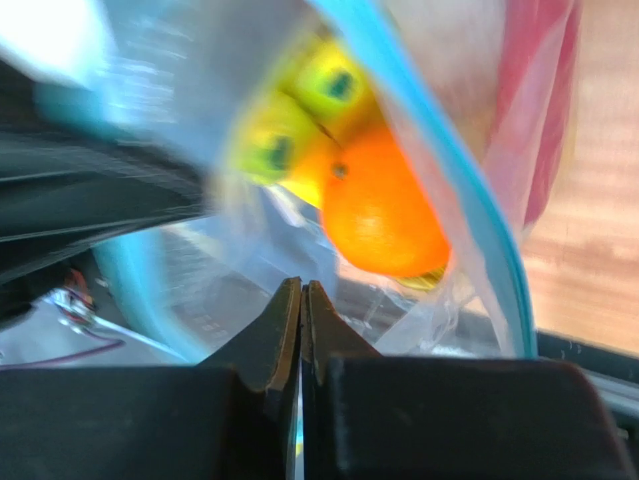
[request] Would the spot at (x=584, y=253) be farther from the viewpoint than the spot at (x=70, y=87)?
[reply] Yes.
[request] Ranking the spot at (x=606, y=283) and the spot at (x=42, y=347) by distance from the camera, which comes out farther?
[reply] The spot at (x=42, y=347).
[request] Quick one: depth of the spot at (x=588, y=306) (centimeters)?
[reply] 31.3 centimeters.
